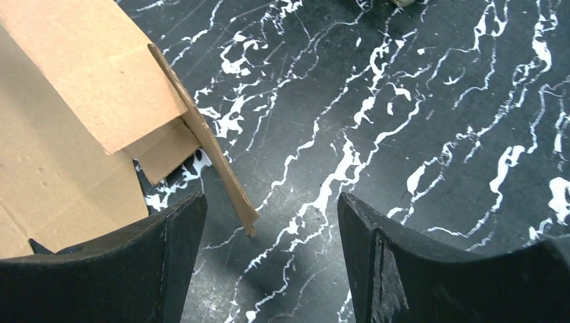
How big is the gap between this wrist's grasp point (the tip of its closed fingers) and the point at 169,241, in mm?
59

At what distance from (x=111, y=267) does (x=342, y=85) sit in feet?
0.750

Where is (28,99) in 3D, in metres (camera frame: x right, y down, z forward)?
(-0.206, -0.052, 0.231)

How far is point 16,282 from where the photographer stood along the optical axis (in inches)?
1.79

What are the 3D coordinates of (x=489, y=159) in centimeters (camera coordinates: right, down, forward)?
(17.6, -0.4, 24.9)

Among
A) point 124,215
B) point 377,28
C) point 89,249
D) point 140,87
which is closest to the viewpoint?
point 89,249

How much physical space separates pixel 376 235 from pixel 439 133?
19.9 centimetres

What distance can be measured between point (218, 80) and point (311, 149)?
99 millimetres

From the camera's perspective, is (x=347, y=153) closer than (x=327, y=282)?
No

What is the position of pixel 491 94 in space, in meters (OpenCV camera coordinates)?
(0.188, -0.064, 0.264)

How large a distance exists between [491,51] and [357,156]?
17.2 centimetres

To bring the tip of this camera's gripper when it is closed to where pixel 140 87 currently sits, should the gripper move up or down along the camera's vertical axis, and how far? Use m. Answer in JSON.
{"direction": "up", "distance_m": 0.057}

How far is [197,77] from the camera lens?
24.7 centimetres

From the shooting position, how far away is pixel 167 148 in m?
0.228

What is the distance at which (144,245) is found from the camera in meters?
0.083

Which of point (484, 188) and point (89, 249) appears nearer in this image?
point (89, 249)

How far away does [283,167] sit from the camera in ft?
0.771

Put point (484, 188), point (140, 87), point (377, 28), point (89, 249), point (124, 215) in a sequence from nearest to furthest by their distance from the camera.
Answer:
point (89, 249), point (140, 87), point (124, 215), point (484, 188), point (377, 28)

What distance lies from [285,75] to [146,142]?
0.127 meters

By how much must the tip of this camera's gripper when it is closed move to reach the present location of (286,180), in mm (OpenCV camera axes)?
(8, -5, 84)

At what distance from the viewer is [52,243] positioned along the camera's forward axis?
20.9 cm

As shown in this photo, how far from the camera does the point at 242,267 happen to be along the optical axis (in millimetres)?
216

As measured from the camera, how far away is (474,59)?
0.888 feet

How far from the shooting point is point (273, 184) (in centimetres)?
23.1

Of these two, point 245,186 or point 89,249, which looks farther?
point 245,186

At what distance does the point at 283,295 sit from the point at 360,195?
3.81 inches

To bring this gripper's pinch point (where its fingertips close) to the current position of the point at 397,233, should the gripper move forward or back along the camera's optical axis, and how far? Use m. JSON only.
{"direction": "back", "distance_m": 0.060}
